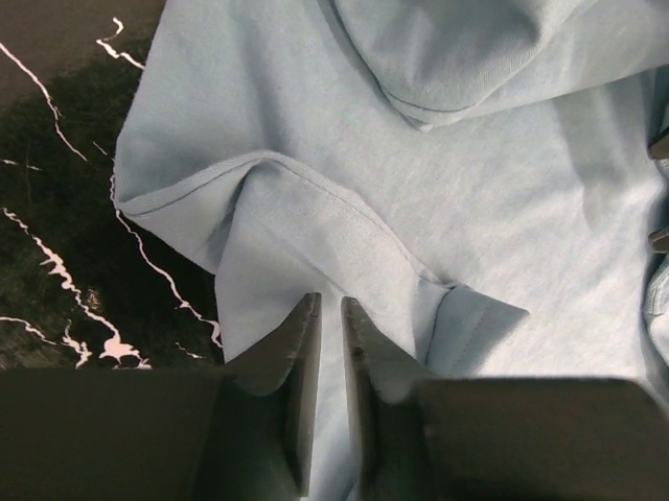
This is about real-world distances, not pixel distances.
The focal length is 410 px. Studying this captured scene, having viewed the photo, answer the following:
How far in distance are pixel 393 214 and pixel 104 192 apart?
118mm

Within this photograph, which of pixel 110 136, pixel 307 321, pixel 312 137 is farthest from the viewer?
pixel 312 137

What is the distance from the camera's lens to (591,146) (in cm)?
23.4

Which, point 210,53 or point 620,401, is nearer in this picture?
point 620,401

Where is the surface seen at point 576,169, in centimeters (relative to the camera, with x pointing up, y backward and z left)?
(4.9, -23.4, -13.9)

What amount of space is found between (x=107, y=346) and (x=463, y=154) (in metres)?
0.175

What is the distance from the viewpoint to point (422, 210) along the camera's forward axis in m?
0.195

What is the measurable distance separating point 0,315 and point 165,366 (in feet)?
0.188

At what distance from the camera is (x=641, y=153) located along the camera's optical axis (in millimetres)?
254

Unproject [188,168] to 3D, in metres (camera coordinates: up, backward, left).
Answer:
(0.031, -0.147, 0.053)

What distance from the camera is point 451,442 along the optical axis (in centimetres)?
3.1

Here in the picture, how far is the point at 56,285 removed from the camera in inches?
5.49

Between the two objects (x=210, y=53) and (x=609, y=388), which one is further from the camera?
(x=210, y=53)

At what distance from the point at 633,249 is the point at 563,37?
6.65 inches

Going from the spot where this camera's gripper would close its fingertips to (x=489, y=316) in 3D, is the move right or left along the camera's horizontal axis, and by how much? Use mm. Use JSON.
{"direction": "right", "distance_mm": 71}

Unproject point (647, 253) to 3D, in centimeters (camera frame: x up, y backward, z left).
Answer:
(0.1, -28.3, -21.9)

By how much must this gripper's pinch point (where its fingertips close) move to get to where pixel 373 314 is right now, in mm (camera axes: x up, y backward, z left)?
(-6, -25, -18)

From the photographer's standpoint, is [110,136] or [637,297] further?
[637,297]

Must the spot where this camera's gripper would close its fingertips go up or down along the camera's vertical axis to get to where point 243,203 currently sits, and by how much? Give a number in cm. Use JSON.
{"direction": "up", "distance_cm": 3.6}

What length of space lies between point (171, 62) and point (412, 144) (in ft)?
0.338

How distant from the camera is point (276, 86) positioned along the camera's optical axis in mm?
154

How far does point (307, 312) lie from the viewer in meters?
0.121

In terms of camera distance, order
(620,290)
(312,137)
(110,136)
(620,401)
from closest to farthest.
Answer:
(620,401) < (110,136) < (312,137) < (620,290)

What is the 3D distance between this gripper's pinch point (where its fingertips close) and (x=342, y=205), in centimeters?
3.8

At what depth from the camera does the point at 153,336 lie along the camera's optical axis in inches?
6.18

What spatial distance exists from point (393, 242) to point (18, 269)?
136 mm

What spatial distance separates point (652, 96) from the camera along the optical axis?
0.246 m
